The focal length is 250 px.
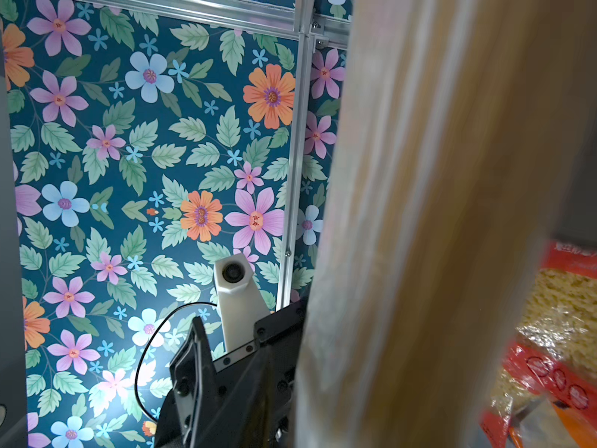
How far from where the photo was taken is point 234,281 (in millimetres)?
263

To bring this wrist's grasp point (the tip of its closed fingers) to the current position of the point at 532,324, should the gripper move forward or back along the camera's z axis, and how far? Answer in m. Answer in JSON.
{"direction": "forward", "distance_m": 0.223}

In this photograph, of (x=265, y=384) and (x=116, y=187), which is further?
(x=116, y=187)

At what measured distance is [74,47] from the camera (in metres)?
0.490

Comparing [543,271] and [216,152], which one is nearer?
[543,271]

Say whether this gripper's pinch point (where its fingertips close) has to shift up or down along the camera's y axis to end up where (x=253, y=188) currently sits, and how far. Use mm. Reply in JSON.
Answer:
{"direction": "up", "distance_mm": 122}

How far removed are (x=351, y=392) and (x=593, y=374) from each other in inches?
14.36

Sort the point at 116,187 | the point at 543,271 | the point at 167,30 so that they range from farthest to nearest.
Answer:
the point at 116,187
the point at 167,30
the point at 543,271

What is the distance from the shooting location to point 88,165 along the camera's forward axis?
53.1 centimetres

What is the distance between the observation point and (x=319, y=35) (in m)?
0.486

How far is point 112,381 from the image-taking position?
61.4 centimetres

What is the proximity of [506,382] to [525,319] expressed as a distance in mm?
114

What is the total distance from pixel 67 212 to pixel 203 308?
0.330 m

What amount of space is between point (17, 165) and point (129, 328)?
1.221ft

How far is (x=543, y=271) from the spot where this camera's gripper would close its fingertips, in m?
0.383

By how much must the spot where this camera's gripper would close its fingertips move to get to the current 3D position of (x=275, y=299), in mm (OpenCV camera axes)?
(-56, 120, 513)

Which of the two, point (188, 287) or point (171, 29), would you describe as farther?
point (188, 287)

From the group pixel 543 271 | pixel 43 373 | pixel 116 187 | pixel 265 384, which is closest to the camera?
pixel 265 384

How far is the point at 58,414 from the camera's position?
0.616 meters

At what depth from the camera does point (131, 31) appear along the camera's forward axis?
1.602 feet

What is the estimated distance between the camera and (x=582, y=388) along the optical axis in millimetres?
253

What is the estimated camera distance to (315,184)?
1.879 feet

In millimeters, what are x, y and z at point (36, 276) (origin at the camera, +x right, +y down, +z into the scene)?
(-541, 100, 566)

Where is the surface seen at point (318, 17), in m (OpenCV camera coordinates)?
(0.038, -0.370, 0.466)

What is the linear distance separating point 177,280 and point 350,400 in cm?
59.3

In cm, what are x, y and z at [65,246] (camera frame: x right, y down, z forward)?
(-48.2, 4.2, 55.9)

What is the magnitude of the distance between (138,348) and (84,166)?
0.386 metres
